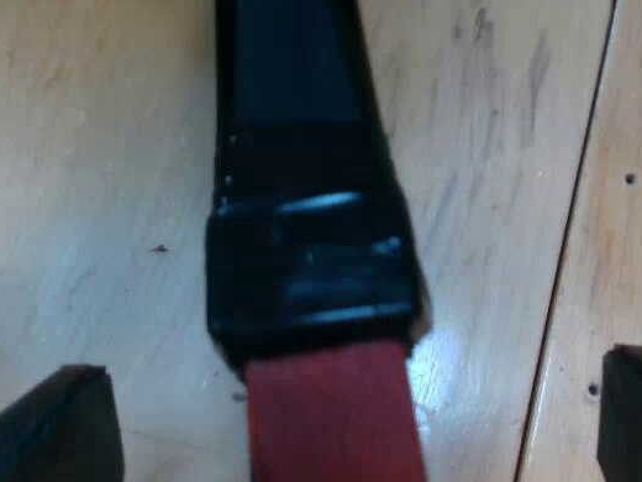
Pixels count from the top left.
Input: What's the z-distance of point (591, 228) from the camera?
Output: around 23.8 centimeters
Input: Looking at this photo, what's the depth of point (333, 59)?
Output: around 10.2 centimeters
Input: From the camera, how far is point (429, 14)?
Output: around 26.3 centimeters
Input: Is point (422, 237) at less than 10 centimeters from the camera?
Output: no
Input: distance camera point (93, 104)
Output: around 25.3 centimeters
